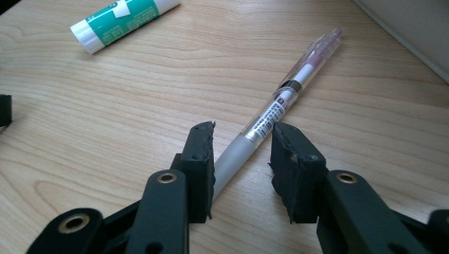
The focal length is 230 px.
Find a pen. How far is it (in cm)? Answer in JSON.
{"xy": [248, 140], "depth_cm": 11.6}
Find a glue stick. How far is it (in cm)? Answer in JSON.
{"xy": [99, 30], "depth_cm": 18.6}
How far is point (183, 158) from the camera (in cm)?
7.1
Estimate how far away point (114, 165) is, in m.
0.135
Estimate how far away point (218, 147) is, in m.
0.127
